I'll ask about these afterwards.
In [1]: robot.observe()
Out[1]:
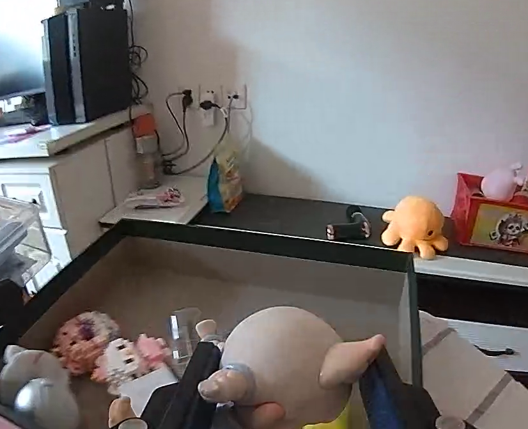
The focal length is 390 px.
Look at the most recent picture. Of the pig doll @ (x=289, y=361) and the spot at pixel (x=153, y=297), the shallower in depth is the pig doll @ (x=289, y=361).
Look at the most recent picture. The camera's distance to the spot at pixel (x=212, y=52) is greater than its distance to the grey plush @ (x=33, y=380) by 1.066 m.
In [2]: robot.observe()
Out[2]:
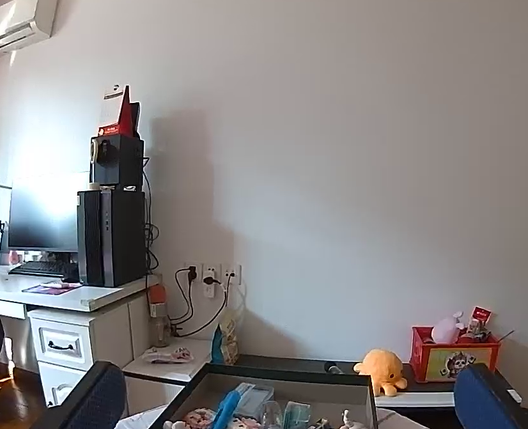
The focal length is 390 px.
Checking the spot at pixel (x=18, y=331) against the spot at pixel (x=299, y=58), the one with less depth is the spot at pixel (x=299, y=58).
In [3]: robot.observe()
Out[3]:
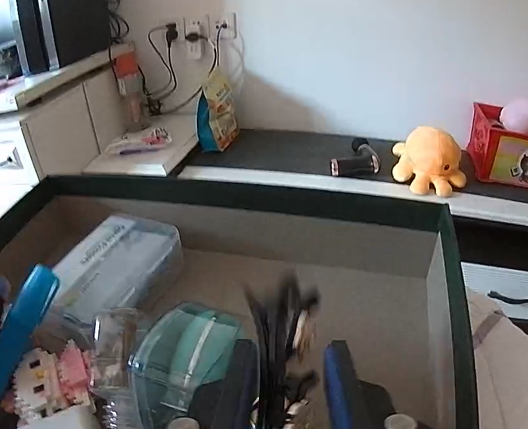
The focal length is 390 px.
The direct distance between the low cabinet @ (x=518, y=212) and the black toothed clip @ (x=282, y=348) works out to 0.944 m.
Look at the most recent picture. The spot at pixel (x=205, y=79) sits 1.104 m from the camera.
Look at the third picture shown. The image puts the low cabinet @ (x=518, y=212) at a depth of 0.824 m.
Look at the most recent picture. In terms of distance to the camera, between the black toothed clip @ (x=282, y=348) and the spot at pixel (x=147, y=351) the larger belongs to the spot at pixel (x=147, y=351).
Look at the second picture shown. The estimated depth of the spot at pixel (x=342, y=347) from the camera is 1.553 m.
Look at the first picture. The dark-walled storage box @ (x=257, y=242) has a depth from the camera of 0.351 m.
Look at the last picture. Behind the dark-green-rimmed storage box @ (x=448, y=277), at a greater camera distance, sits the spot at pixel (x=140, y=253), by 0.051 m.
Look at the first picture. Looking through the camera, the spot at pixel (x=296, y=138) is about 1.307 m away.
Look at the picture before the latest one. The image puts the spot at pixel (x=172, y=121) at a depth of 1.720 m.
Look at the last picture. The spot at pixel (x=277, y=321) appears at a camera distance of 0.120 m.
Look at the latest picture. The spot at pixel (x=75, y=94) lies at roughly 0.998 m from the camera.
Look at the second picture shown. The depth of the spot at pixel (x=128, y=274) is 1.505 m.
